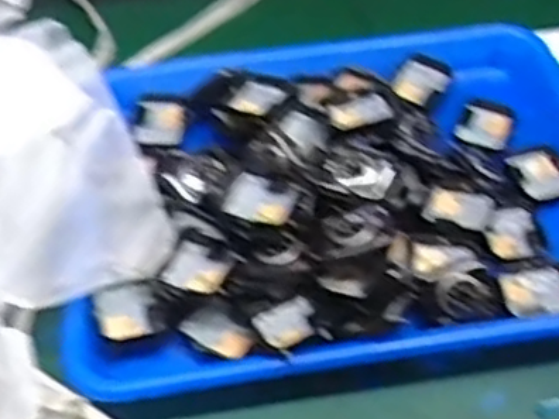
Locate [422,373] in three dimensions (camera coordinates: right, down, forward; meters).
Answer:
(0.079, 0.090, 0.470)

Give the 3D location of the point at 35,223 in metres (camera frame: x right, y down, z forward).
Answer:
(-0.135, 0.008, 0.480)

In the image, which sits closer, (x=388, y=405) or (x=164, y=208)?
(x=388, y=405)

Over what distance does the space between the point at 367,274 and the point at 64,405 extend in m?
0.168

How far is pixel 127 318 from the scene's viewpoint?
0.479m

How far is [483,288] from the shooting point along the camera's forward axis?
471 millimetres

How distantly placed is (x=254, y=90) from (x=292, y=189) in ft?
0.355

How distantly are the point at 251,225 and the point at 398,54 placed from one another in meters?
0.192

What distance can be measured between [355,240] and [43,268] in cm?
16.9

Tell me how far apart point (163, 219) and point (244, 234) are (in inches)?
2.09

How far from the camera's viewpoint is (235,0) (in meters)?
0.706

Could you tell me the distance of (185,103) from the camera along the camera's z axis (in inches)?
22.56

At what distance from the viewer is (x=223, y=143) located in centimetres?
56.7

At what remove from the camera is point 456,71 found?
1.918 feet

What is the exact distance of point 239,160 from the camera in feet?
1.778

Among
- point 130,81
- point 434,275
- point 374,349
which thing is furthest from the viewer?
point 130,81

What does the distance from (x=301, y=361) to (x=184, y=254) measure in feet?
0.317

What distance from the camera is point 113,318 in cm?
47.8

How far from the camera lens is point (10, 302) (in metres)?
0.452

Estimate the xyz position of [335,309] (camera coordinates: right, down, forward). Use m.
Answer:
(0.030, 0.054, 0.466)

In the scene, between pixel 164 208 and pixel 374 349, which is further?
pixel 164 208

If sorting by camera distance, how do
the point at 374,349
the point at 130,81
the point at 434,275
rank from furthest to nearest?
the point at 130,81 → the point at 434,275 → the point at 374,349

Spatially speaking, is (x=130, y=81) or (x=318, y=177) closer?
(x=318, y=177)
